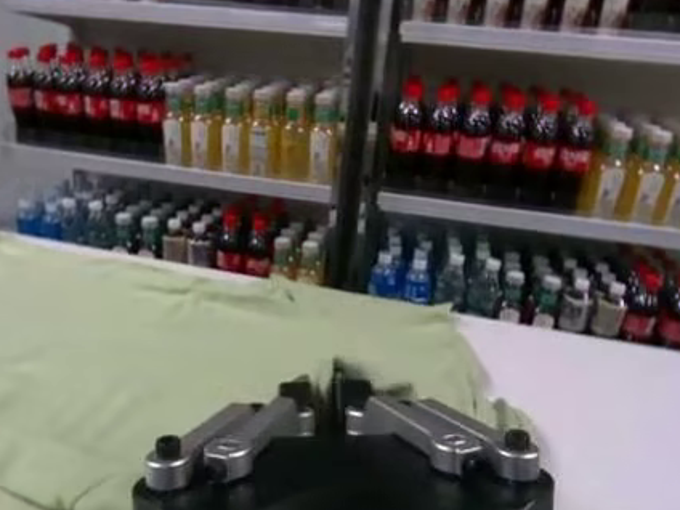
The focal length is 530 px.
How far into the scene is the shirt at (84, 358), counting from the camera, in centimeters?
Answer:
Roughly 37.1 centimeters.
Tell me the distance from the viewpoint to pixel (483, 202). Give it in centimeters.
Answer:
About 118.4 centimeters from the camera.
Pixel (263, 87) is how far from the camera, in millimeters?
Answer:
Its depth is about 1315 millimeters.
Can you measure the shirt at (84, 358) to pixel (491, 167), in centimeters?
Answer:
Estimated: 100.7 centimeters.
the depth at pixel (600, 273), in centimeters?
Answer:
127.5 centimeters, roughly.
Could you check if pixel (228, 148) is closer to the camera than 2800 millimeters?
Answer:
yes
